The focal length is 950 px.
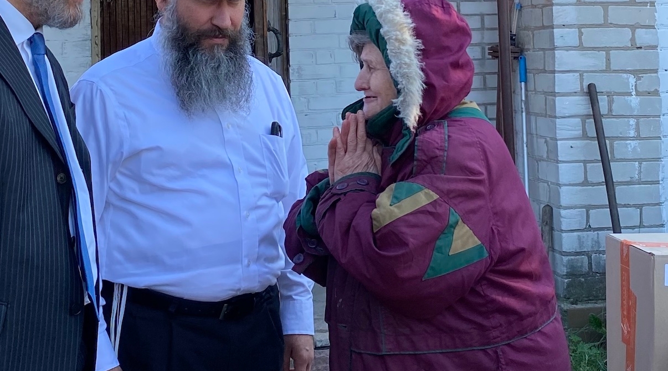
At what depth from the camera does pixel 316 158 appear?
577 centimetres

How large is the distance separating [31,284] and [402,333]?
31.0 inches

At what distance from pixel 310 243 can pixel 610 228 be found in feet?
11.5

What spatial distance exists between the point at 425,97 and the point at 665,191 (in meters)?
3.72

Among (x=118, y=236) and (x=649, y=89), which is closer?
(x=118, y=236)

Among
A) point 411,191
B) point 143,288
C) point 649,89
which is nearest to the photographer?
point 411,191

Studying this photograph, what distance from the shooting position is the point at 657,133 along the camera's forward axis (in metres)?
5.35

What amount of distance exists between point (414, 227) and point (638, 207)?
12.4 ft

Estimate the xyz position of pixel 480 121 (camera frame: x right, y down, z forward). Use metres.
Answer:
(0.34, -0.15, 2.18)

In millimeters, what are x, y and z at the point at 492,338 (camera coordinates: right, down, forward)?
(350, 338, 2095)

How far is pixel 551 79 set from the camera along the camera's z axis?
531 cm

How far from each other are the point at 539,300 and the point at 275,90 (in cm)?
103

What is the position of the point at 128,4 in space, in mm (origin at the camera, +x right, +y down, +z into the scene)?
(-1756, -1552, 8126)

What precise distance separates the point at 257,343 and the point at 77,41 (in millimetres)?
3575

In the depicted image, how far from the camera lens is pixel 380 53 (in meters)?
2.19

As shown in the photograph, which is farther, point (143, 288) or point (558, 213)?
point (558, 213)

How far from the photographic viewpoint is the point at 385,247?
195 centimetres

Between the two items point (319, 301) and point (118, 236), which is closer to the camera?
point (118, 236)

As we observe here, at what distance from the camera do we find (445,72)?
6.95ft

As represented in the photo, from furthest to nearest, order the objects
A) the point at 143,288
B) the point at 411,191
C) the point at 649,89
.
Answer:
1. the point at 649,89
2. the point at 143,288
3. the point at 411,191

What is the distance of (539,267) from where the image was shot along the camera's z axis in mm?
2179

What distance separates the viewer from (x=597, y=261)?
5.39 m

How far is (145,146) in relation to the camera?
2398mm
